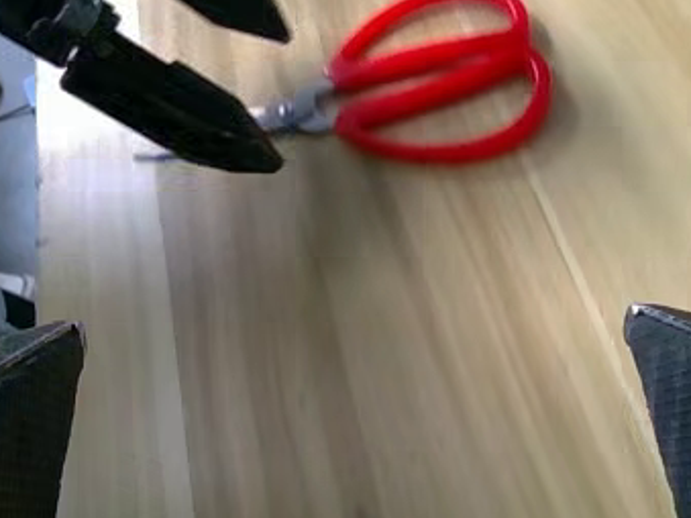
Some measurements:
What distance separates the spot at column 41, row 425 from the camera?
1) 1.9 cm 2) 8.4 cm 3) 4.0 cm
2) 8.4 cm
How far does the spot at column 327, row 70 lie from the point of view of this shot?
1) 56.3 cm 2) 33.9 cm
2) 33.9 cm
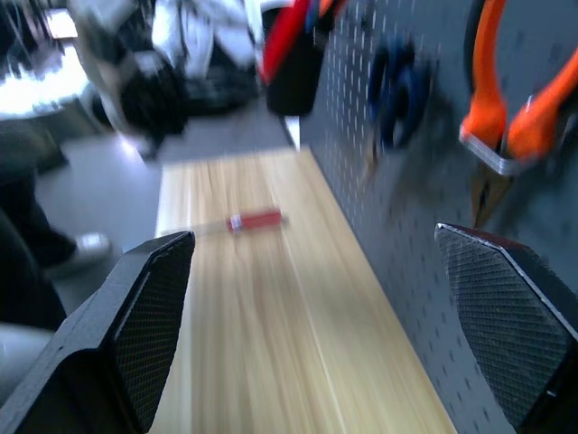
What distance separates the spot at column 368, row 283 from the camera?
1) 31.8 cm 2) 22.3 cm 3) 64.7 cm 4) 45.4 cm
4) 45.4 cm
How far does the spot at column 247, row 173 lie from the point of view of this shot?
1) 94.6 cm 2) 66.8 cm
2) 66.8 cm
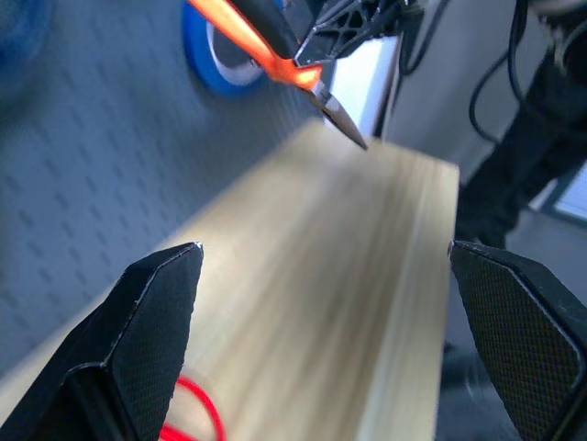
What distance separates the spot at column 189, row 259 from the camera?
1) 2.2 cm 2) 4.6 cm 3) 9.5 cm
3) 9.5 cm
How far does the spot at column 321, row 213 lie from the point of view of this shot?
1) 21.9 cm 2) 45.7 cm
2) 45.7 cm
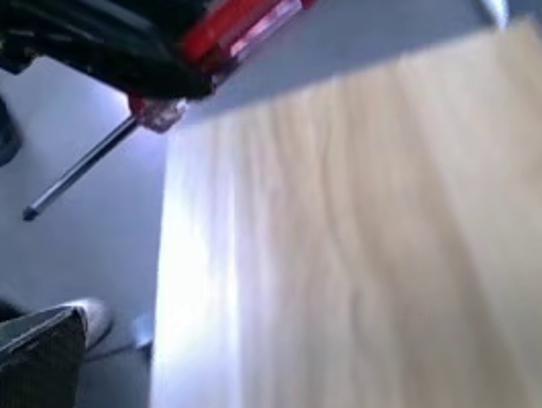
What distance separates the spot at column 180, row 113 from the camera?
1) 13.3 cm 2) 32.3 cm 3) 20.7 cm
2) 32.3 cm
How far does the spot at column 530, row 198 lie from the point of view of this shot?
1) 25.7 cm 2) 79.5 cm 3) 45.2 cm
3) 45.2 cm
